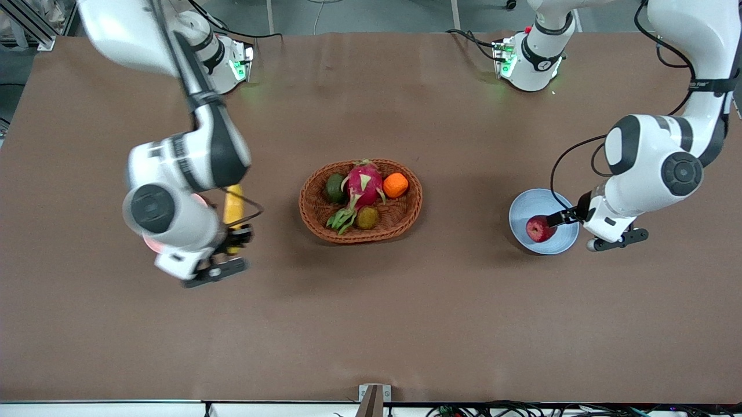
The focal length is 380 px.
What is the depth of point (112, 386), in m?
0.978
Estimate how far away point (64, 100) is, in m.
1.290
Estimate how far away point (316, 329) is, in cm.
102.4
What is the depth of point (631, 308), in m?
1.025
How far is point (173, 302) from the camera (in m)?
1.052
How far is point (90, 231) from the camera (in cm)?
112.8
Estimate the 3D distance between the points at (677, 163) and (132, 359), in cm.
126.5
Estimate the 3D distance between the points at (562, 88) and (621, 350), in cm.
81.8
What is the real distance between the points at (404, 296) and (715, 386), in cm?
79.5
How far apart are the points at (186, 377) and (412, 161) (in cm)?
86.2
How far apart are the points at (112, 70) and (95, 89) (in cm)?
8.8
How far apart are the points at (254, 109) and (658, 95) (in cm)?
134.3
